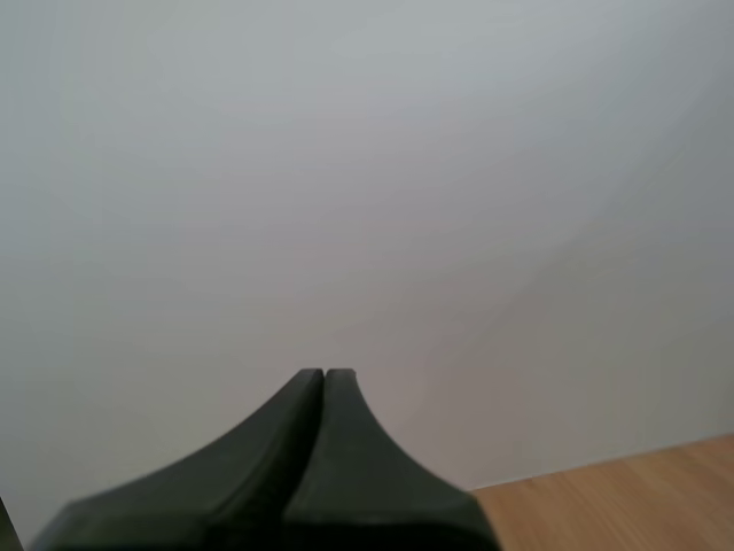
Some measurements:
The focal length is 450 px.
> Find the depth of the point at column 517, row 277. Tell me briefly.
The depth of the point at column 517, row 277 is 21.5 in.
> Give me the depth of the point at column 604, row 426. Tell me briefly.
In camera coordinates, the point at column 604, row 426 has a depth of 23.1 in.
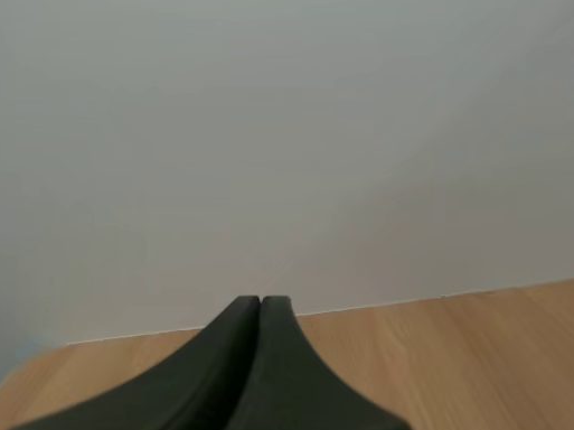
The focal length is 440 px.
> Find the depth of the point at column 357, row 21. Tell me briefly.
The depth of the point at column 357, row 21 is 16.3 in.
> Give me the depth of the point at column 434, row 296. Tell me briefly.
In camera coordinates, the point at column 434, row 296 has a depth of 20.5 in.
